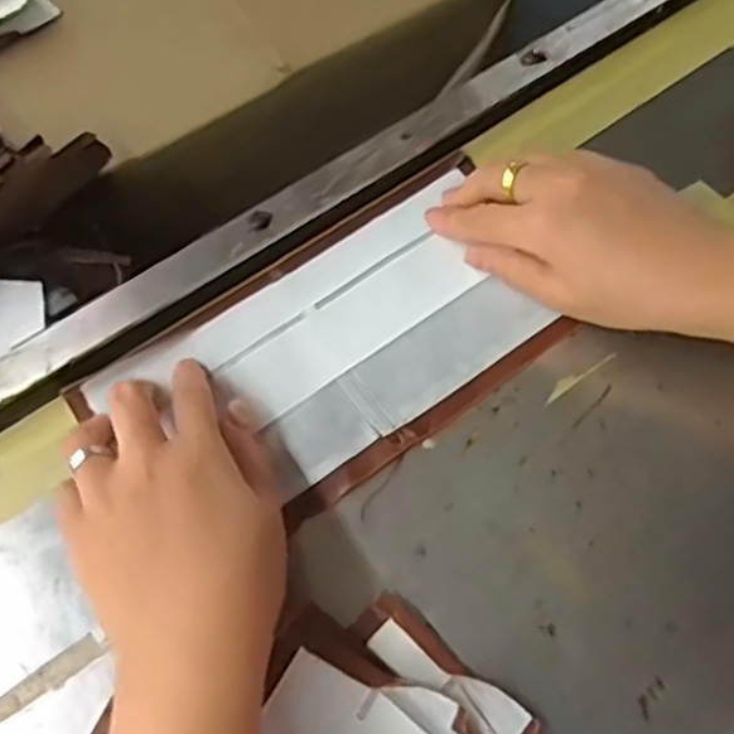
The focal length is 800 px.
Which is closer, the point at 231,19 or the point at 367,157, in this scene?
the point at 367,157

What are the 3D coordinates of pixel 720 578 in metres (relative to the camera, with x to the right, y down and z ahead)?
(0.140, 0.083, 0.317)

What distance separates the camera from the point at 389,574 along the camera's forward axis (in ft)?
1.083

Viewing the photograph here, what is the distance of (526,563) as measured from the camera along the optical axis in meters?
0.327

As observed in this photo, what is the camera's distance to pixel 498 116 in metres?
0.422

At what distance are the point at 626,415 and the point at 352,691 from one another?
0.526ft

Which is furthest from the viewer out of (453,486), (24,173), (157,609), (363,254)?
(24,173)

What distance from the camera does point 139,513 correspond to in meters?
0.295

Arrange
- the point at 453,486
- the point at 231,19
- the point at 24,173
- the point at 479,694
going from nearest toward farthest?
the point at 479,694 → the point at 453,486 → the point at 24,173 → the point at 231,19

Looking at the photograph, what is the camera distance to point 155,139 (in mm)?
631

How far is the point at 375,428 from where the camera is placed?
356 mm

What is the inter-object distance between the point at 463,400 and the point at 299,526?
90 mm

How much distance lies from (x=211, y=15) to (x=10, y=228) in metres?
0.274

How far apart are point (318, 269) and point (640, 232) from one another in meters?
0.153

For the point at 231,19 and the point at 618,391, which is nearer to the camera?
the point at 618,391

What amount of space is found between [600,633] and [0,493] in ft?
0.862

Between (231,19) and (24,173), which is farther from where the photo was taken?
(231,19)

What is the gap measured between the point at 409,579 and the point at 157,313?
0.174 m

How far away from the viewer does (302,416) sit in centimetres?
36.2

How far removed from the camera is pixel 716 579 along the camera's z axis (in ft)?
1.041

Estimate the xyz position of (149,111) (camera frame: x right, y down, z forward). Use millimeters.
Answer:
(-175, -206, 643)

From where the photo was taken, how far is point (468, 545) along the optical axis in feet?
1.089

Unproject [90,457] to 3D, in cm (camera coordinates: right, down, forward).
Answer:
(-10.8, 3.5, 31.9)
